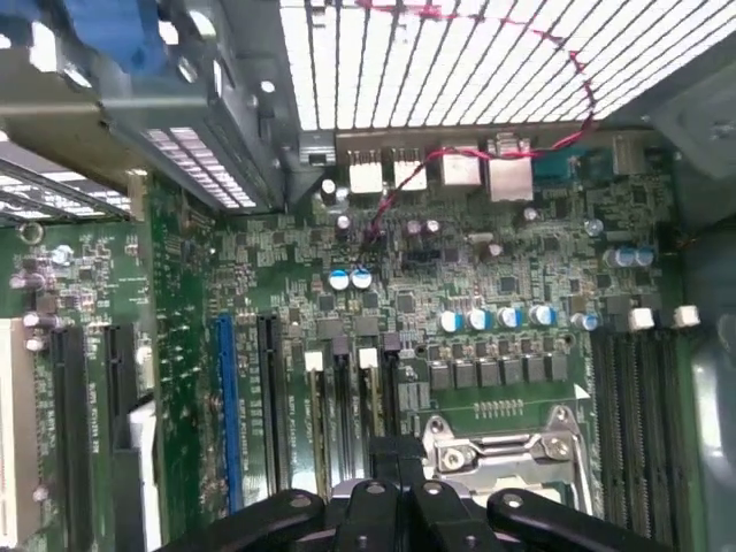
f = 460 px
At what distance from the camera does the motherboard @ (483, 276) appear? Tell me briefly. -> The distance from the camera to the motherboard @ (483, 276) is 19.9 centimetres.
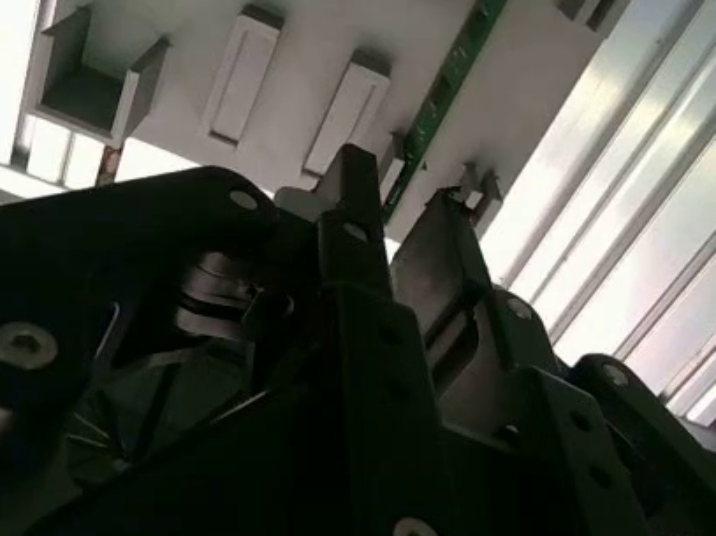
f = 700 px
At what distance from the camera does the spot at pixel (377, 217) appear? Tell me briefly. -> The distance from the camera to the spot at pixel (377, 217) is 12.7 centimetres.
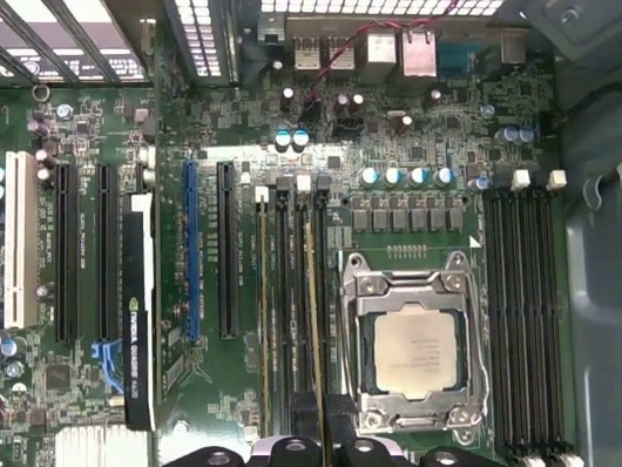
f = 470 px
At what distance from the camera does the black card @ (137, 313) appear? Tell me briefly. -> The distance from the camera to the black card @ (137, 313) is 16.8 centimetres.
